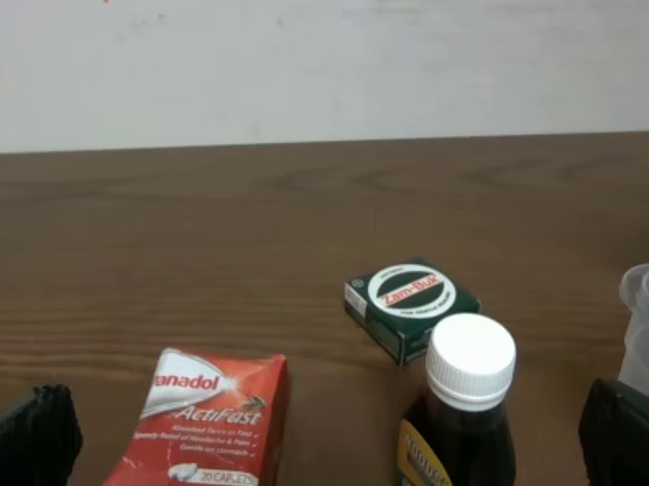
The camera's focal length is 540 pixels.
How far ahead along the tool axis is the small green box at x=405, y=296 from the TCP? Answer in inches. No need to be exact.
9 in

How far ahead along the tool axis is the white cap from the TCP? Answer in inches. No need to be exact.
3 in

How far ahead along the tool axis is the bottle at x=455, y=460 from the TCP? Answer in inches. No need to be exact.
3 in

Is it an upward or downward move in the gripper's image to point at the bottle?
down

Sideways, where's the small green box compared to the fingertips? Answer in inches. No need to be exact.
2 in right

